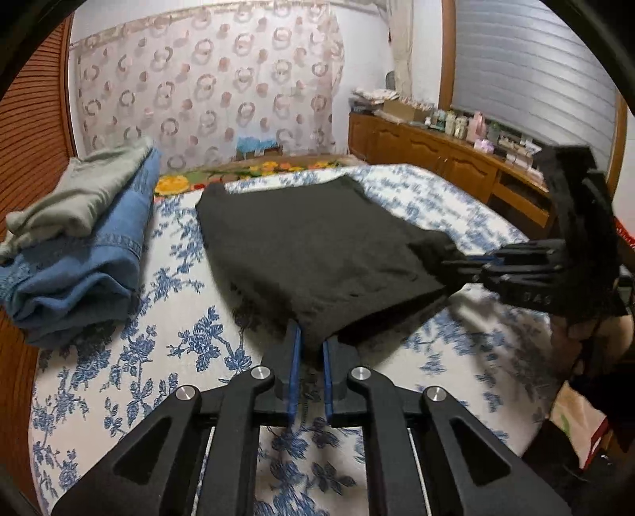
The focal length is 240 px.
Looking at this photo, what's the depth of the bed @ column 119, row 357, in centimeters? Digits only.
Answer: 14.5
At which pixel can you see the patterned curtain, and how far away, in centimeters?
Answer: column 206, row 79, 138.5 cm
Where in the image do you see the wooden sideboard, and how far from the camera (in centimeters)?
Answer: column 436, row 155, 137.3 cm
